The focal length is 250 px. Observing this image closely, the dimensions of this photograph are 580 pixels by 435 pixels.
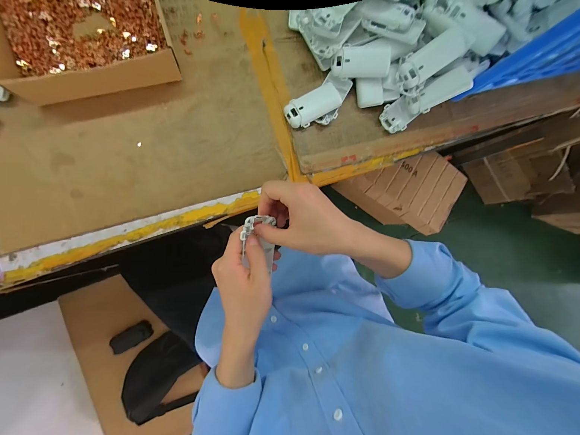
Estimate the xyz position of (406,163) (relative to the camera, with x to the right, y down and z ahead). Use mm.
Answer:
(427, -199, 913)

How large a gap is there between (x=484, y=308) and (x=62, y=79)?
58.0cm

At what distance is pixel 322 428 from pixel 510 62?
0.54 metres

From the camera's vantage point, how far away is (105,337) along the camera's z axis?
0.72m

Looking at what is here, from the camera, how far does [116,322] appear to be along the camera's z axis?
29.15 inches

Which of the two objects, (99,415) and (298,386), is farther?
(99,415)

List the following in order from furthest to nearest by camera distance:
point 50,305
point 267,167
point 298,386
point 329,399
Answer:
point 50,305, point 267,167, point 298,386, point 329,399

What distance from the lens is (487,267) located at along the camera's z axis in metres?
1.34

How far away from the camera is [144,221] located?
0.38 metres

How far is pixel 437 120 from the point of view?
0.47m

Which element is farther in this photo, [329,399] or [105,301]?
[105,301]

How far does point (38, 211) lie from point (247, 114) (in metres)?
0.33

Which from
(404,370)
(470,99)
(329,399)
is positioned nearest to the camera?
(404,370)

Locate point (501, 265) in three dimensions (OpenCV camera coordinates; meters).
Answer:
(1.139, 0.258, 1.340)

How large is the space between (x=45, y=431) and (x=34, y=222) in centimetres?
51.8

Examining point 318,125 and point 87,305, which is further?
point 87,305

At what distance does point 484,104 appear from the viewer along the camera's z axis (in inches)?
18.91

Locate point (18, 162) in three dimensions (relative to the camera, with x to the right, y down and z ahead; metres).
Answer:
(-0.383, -0.078, 0.352)

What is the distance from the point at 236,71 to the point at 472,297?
0.47m

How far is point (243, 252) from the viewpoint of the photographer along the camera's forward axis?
308 mm

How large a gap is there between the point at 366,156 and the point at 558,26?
0.873 feet

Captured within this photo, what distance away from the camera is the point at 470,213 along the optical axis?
1.28 metres

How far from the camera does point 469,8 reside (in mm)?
375
